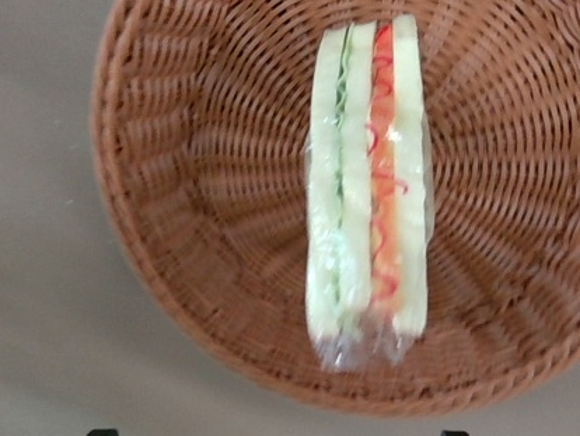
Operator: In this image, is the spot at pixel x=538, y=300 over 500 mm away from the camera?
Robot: No.
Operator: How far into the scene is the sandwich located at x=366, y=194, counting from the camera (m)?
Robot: Approx. 0.226 m.
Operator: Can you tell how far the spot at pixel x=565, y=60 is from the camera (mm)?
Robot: Approx. 270 mm.
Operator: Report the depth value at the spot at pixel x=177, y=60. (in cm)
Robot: Approx. 29.4 cm.
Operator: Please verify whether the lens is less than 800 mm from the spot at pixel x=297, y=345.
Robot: Yes.
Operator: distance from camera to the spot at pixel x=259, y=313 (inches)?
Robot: Approx. 13.4 in.
